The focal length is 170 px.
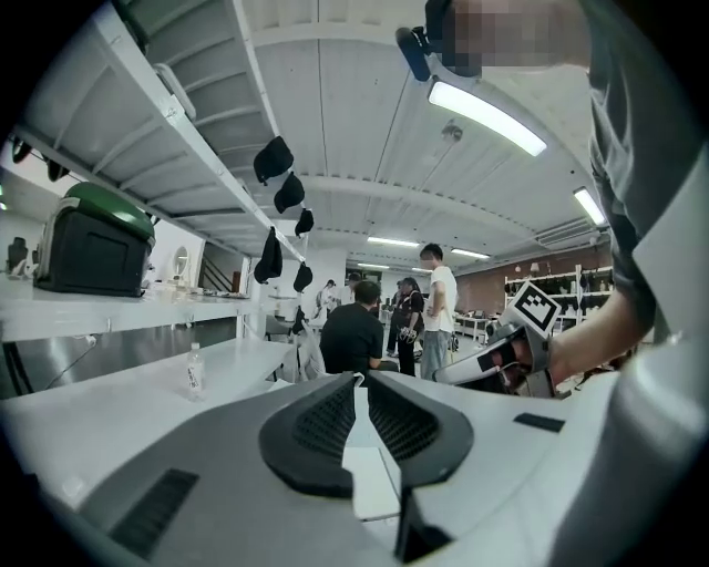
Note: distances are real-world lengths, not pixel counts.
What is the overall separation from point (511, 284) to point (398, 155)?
423.4 cm

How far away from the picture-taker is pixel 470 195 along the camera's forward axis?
7.265ft

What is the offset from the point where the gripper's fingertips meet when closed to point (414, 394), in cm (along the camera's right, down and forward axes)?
(2.0, -0.1, -4.1)

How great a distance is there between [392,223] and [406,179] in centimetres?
141.8

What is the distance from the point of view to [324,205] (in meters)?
3.092

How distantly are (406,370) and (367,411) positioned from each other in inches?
71.12

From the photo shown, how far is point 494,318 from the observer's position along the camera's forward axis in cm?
408.2

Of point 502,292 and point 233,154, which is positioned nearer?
point 233,154

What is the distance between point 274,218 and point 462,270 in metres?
5.695

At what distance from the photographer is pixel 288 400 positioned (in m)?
0.065

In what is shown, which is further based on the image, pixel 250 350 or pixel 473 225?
pixel 473 225

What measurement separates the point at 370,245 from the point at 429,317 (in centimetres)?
382.8

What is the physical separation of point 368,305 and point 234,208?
1.154 meters

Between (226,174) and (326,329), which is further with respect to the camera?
(326,329)

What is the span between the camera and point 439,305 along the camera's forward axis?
1.387 meters

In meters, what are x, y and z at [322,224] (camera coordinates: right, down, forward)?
(-0.851, -1.552, 3.982)

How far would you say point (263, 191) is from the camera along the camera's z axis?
1115 mm

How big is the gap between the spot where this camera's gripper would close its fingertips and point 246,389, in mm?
811

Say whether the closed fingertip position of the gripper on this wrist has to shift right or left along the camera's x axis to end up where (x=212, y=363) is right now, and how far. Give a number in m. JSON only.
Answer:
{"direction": "left", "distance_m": 0.855}

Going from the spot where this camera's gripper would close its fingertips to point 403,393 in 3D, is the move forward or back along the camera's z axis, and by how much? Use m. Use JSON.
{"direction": "back", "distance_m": 0.038}

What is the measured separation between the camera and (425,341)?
1.495 meters

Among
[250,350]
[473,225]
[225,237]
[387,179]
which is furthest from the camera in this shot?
[473,225]

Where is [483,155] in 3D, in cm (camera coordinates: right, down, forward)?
(151.4, -156.6, 139.7)

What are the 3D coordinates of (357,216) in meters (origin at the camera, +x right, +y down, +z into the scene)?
(0.007, -1.526, 3.485)

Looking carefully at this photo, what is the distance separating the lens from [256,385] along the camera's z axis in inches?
26.29

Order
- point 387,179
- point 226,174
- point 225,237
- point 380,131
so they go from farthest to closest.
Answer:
point 387,179 → point 380,131 → point 225,237 → point 226,174

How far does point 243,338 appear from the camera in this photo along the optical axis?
144.6 centimetres
